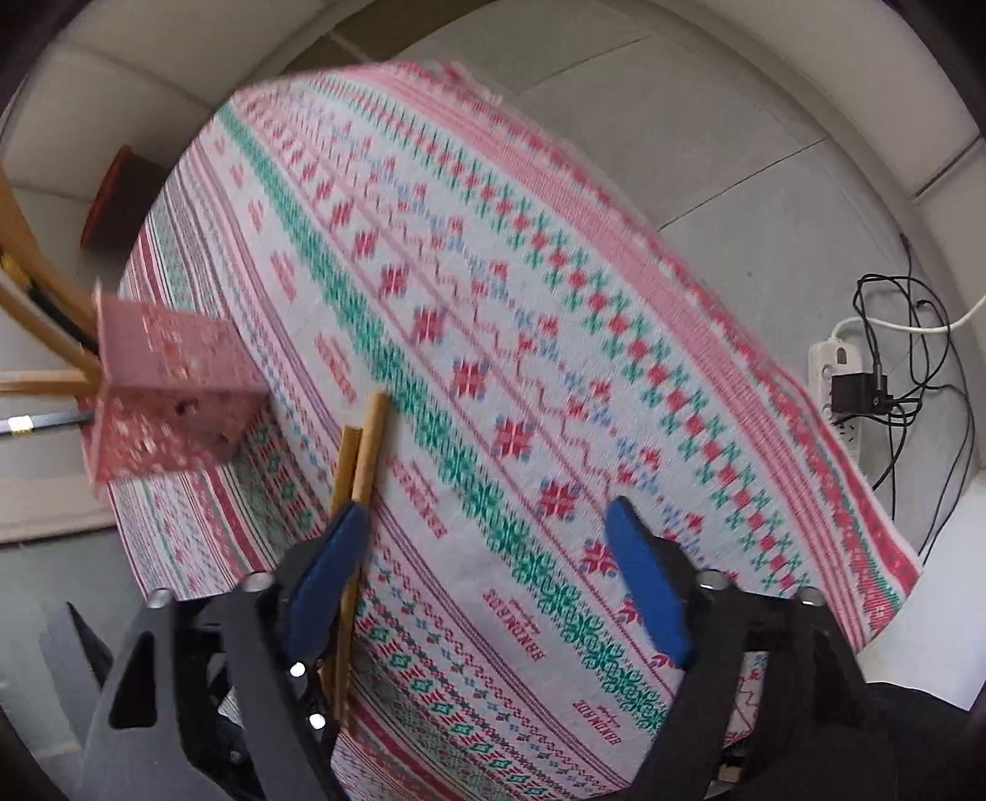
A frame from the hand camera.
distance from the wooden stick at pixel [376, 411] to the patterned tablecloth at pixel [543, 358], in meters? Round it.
around 0.07 m
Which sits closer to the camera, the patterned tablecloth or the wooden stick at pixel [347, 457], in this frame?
the patterned tablecloth
